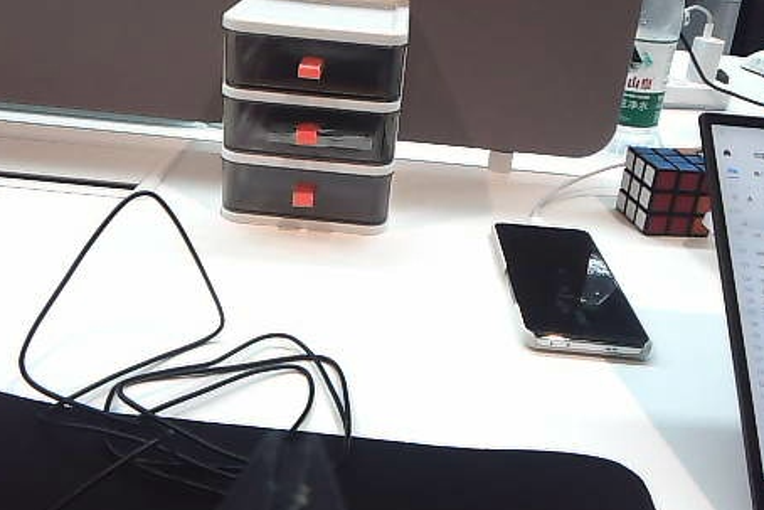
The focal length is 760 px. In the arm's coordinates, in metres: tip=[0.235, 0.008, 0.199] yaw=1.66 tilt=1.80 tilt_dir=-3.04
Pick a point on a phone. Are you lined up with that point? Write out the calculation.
Phone: at (571, 292)
Spot straight below the gripper: below the picture
Gap right in the picture ≈ 0.154 m
Gap up in the picture ≈ 0.382 m
Picture right, in the arm's axes = (cos(yaw), sin(yaw)) = (cos(1.66), sin(1.66)) = (-0.089, 0.996)
Picture up, in the arm's axes = (-sin(yaw), cos(yaw)) = (-0.996, -0.089)
Move = gap right * picture right + gap up * picture up = 0.154 * (-0.089, 0.996) + 0.382 * (-0.996, -0.089) = (-0.394, 0.119) m
Target = tip + move = (0.235, 0.008) + (-0.394, 0.119) = (-0.159, 0.127) m
Length of the move = sqrt((-0.394)^2 + 0.119^2) = 0.412 m
Lined up (within 0.02 m)? 0.412 >= 0.02, so no
